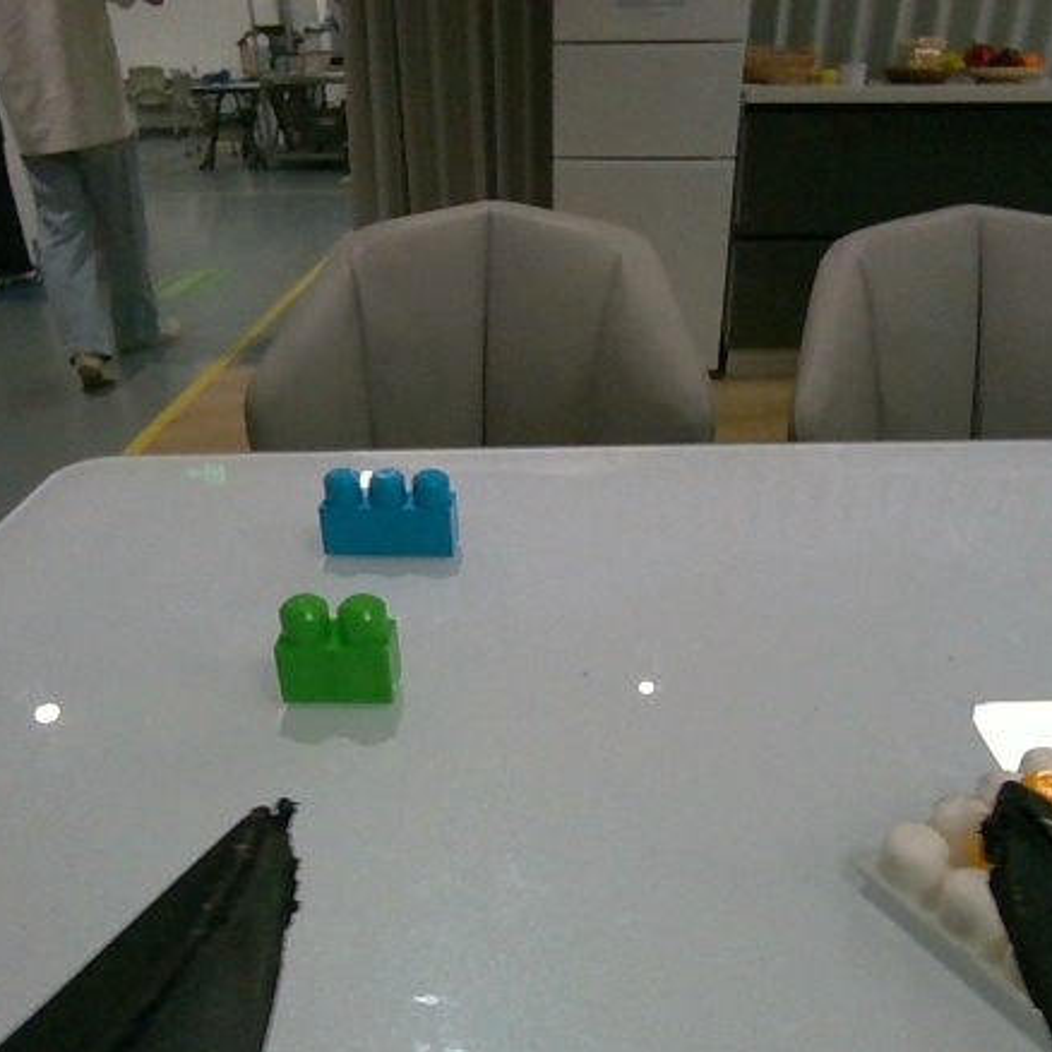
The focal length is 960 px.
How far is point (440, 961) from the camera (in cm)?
39.8
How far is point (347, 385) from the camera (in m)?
1.027
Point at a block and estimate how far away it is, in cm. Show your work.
Position in the image: (378, 522)
Endpoints: (320, 512), (455, 512)
Size in pixels = 455 - 320 = 135 px
True size ≈ 9.7 cm
Distance = focal length × true size / size in pixels = 960 × 9.7 / 135 = 69.0 cm
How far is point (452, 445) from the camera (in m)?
1.071
